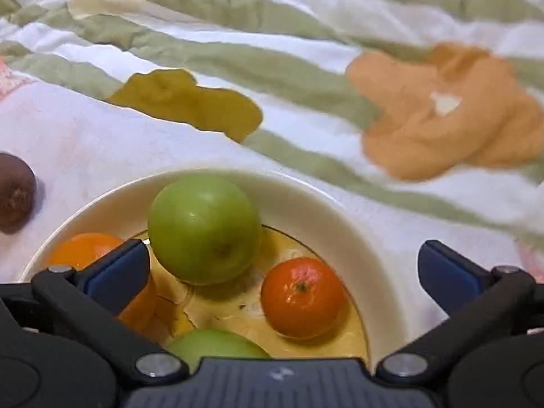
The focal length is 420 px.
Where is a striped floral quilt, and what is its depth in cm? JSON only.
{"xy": [387, 34], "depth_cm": 61.0}
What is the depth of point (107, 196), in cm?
21.6
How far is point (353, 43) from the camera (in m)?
0.62
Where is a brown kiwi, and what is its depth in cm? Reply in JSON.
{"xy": [3, 190], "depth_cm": 23.1}
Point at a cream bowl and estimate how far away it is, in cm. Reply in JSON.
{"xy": [317, 196], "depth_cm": 20.1}
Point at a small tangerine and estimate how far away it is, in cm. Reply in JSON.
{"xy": [302, 296], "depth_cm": 16.8}
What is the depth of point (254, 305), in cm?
19.7
